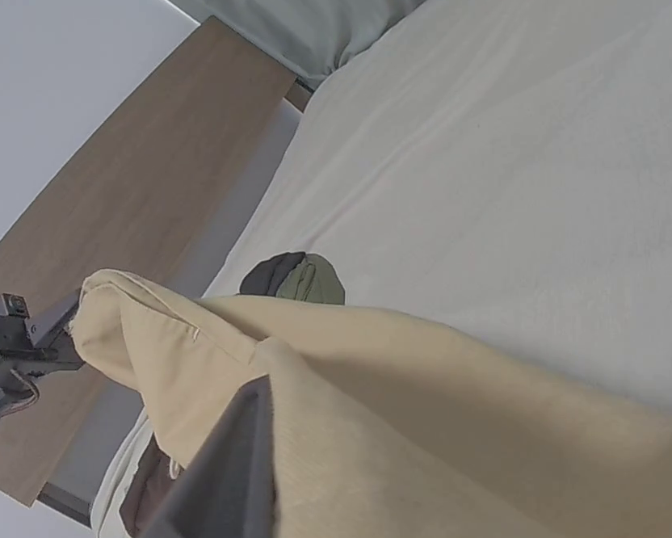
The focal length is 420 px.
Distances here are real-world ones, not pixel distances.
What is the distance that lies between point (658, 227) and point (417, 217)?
291 mm

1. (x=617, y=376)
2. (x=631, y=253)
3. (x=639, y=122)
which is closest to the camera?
(x=617, y=376)

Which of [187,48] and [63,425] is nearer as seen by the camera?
[63,425]

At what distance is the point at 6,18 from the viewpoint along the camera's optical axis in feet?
2.889

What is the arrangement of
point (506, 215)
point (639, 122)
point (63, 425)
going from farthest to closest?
1. point (63, 425)
2. point (506, 215)
3. point (639, 122)

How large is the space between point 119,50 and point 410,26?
0.917 meters

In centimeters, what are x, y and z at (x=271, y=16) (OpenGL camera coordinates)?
(-20.2, 82.9, -120.9)

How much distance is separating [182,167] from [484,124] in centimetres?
86.1

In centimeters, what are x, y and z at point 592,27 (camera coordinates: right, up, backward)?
(32.1, 26.8, -41.1)

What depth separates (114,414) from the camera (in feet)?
2.944

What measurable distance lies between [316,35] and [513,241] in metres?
1.146

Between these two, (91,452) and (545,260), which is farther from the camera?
(91,452)

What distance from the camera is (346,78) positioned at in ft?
3.873

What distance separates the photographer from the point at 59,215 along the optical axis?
2.908 feet

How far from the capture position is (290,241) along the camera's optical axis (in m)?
0.791

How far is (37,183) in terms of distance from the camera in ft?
3.002

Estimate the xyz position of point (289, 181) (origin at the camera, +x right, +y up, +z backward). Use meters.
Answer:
(-0.115, 0.218, -1.034)

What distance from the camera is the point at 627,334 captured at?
10.16 inches

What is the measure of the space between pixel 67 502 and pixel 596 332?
1059 millimetres

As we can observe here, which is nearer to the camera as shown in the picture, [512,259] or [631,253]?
[631,253]

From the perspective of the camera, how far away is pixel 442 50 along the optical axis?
741 mm

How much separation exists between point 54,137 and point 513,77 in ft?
3.672

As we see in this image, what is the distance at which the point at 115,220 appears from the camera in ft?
3.160
